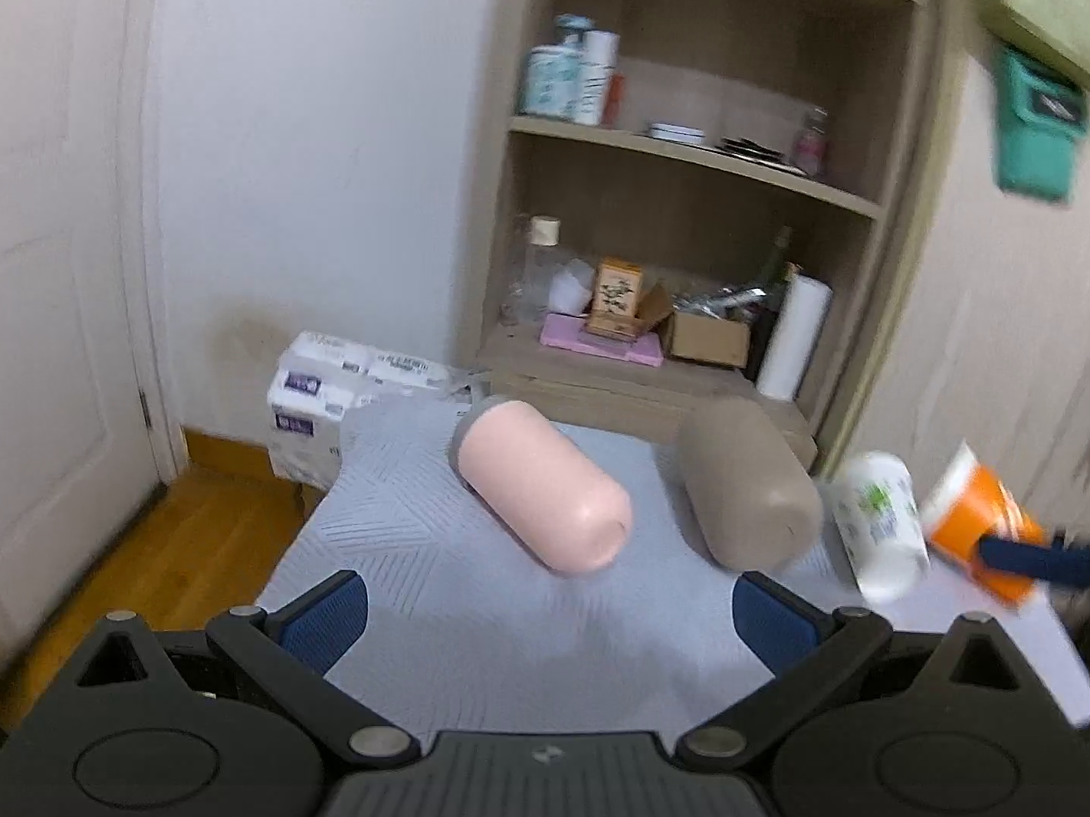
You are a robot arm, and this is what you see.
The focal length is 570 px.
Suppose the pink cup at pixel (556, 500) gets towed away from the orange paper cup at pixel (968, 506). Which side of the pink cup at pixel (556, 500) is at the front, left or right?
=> left
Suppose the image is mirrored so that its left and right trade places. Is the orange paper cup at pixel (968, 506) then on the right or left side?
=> left
